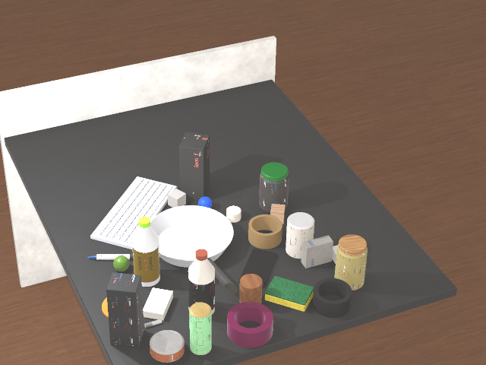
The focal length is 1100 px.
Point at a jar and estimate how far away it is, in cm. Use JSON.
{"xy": [273, 185], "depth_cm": 309.2}
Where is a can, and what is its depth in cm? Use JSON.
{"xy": [298, 233], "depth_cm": 293.6}
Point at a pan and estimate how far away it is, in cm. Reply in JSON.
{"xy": [194, 235], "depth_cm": 306.2}
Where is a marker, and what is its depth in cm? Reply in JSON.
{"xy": [109, 256], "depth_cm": 296.8}
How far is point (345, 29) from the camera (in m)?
5.353
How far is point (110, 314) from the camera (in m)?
2.656
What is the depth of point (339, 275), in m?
2.875
